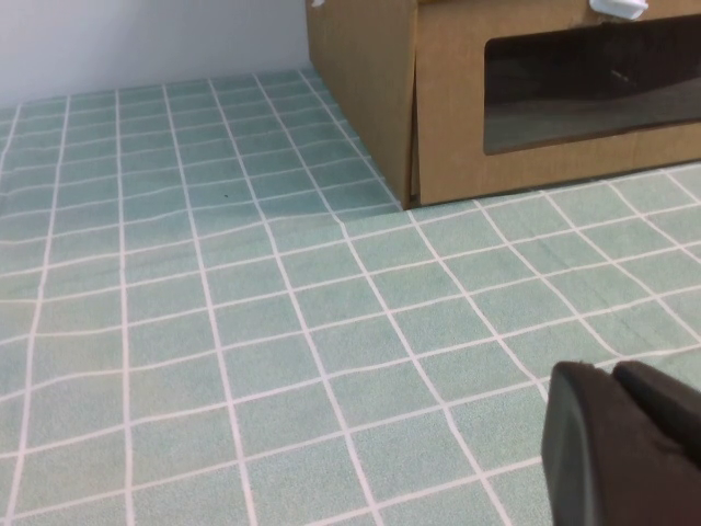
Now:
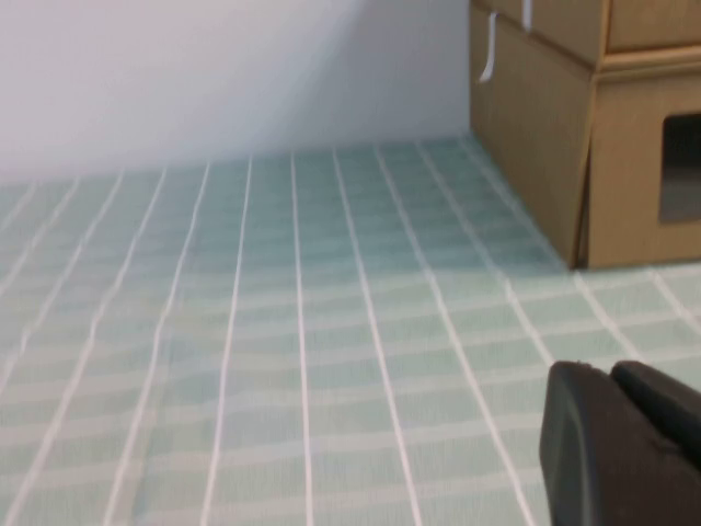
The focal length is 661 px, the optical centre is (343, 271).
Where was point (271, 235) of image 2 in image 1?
[90, 185]
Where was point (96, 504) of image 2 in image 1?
out of view
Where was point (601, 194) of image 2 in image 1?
[429, 127]
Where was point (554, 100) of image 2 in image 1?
[380, 27]
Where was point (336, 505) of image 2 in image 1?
[158, 486]
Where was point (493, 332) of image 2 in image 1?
[328, 278]
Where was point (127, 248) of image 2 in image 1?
out of view
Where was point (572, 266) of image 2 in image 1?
[405, 203]
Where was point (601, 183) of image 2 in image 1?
[428, 115]
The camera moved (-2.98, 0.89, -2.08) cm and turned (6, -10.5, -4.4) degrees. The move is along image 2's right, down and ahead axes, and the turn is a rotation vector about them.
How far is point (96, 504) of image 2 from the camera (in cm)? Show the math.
In image 1: out of view, so can't triangulate
Estimated depth ≈ 30.5 cm
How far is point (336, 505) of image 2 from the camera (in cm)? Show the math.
In image 1: (158, 486)
Lens distortion: small
With the camera's turn undone = (158, 486) rotated by (-6, 10.5, 4.4) degrees = (261, 546)
Disparity in x = 261 - 336 = -75 px
Pixels from centre = 261 - 343 = -82 px
Depth = (focal length * move right - pixels from centre * move ahead) / disparity = (661 * (-2.98) - (-82) * (-2.08)) / (-75) = (-1969.78 - 170.56) / (-75) = -2140.34 / (-75) = 28.5 cm
